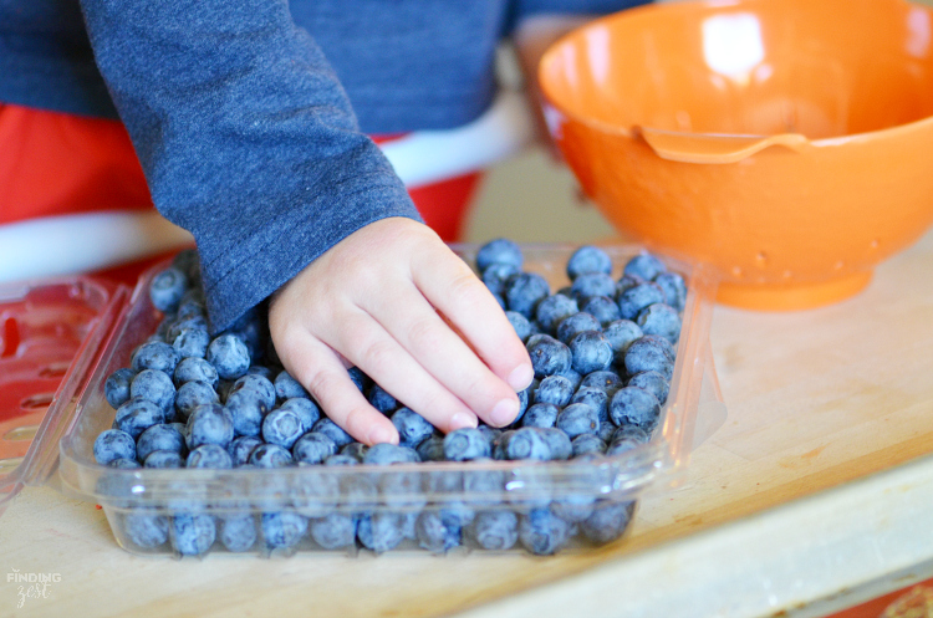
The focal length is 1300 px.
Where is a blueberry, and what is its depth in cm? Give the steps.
Location: (391, 454)
Endpoints: (365, 455), (419, 456)
Apparent span = sqrt((419 - 365)**2 + (456 - 455)**2) = 54 px
Actual span ~ 1.6 cm
Distance from the camera = focal length * actual span / apparent span = 1300 * 1.6 / 54 = 38.5 cm
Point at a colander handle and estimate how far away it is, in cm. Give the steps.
Location: (714, 144)
Endpoints: (632, 132), (807, 144)
Apparent span = sqrt((807 - 632)**2 + (144 - 132)**2) = 175 px
Actual span ~ 6.0 cm
Distance from the camera = focal length * actual span / apparent span = 1300 * 6.0 / 175 = 44.6 cm
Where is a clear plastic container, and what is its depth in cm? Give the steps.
Location: (398, 488)
Endpoints: (70, 493), (722, 418)
Apparent span = sqrt((722 - 70)**2 + (493 - 418)**2) = 656 px
Actual span ~ 18.5 cm
Distance from the camera = focal length * actual span / apparent span = 1300 * 18.5 / 656 = 36.7 cm
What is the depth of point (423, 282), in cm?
40.4
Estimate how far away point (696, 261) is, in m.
0.485
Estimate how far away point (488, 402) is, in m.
0.386
